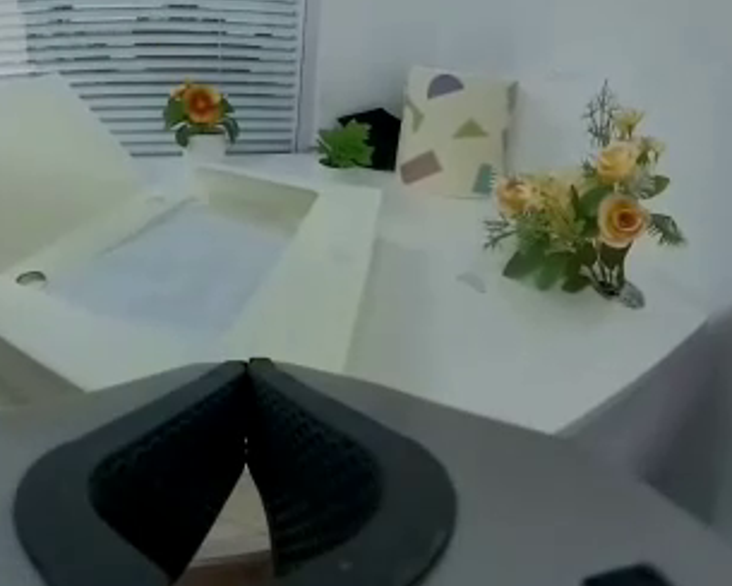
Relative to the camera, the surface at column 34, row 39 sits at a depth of 33 cm.
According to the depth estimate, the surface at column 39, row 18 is 31 cm from the camera.
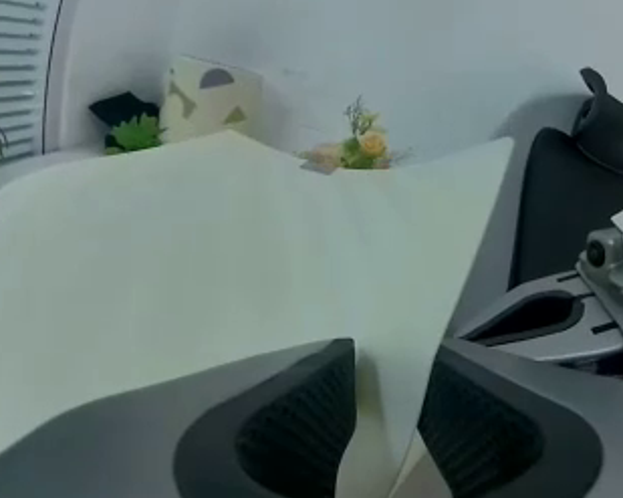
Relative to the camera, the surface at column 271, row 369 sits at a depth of 10 cm.
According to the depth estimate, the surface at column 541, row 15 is 39 cm from the camera.
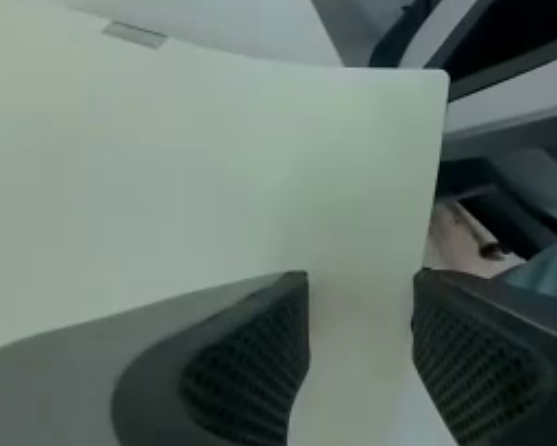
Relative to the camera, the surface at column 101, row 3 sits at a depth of 24 cm.
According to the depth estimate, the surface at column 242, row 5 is 23 cm from the camera.
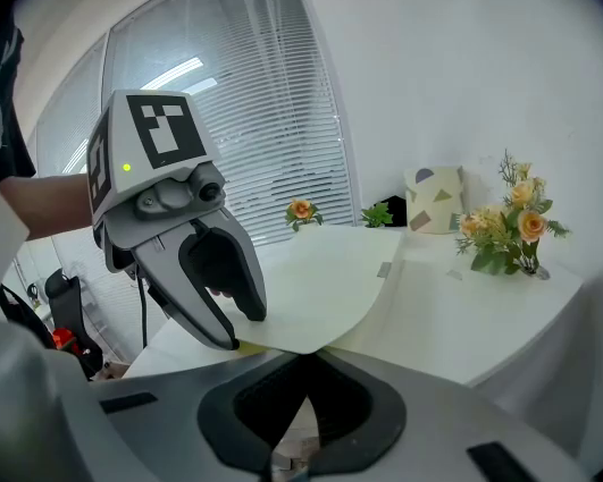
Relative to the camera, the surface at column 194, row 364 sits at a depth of 17 cm.
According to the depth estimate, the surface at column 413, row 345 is 14 cm from the camera.
